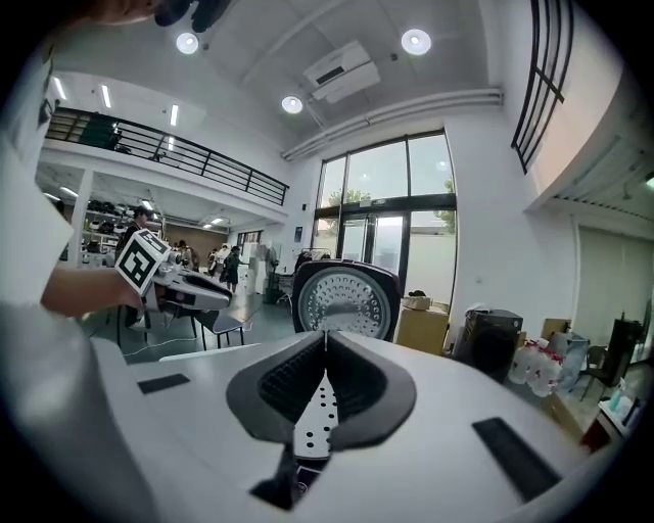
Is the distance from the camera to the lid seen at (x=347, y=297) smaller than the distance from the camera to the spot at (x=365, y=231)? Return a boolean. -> true
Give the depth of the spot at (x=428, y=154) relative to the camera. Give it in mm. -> 2707 mm
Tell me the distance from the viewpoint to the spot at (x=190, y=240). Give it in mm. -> 5313 mm
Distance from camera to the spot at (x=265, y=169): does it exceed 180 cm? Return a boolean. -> true
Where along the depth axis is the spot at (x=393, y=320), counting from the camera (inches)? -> 12.2 in
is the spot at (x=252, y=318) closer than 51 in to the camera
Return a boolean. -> false
